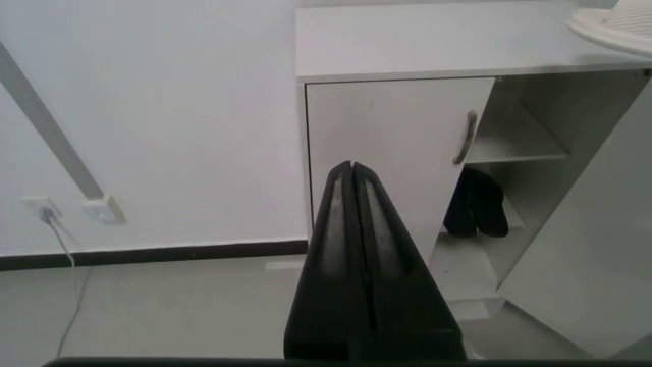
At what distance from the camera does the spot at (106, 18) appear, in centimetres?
59.0cm
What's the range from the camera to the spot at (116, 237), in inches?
39.1in
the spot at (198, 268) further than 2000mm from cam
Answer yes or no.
no
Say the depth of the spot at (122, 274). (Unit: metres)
1.049m
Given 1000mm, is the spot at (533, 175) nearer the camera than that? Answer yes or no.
yes
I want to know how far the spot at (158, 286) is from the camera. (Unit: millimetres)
1022mm
